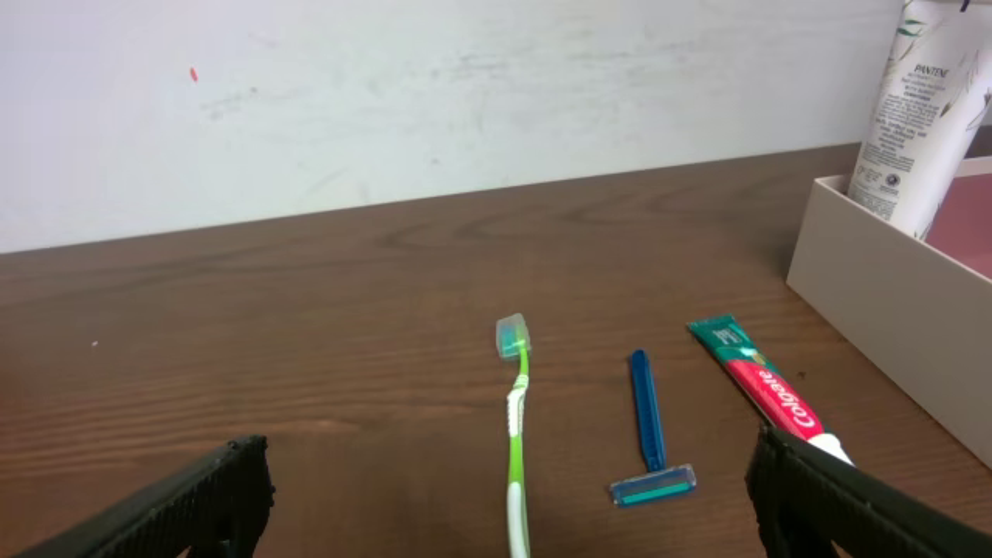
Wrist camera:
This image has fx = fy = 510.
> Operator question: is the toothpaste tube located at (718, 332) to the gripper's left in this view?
no
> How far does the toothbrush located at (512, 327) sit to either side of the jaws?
9 mm right
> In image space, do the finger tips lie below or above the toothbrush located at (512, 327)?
below
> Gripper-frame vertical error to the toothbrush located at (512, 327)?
124 mm down
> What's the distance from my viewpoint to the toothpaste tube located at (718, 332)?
351 mm
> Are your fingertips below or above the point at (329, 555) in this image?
above
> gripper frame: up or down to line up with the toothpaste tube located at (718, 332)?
down
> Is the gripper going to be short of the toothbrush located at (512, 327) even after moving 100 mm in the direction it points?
yes
